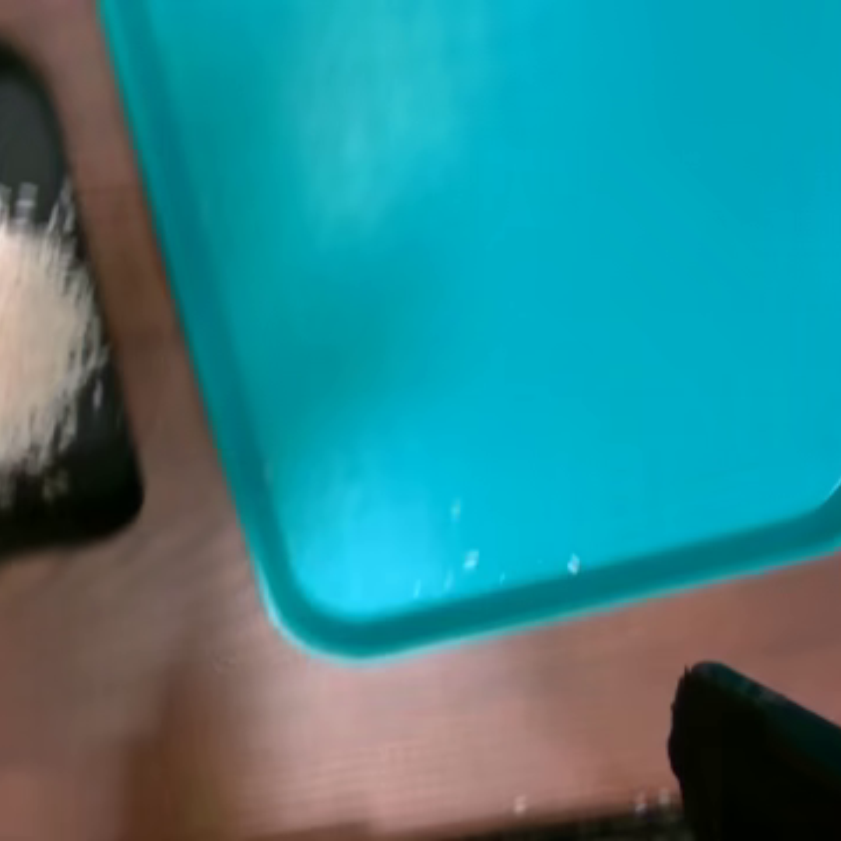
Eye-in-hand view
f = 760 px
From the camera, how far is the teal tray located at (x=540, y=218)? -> 31.2 centimeters
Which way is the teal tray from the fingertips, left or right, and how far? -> 9.3 centimeters to the right
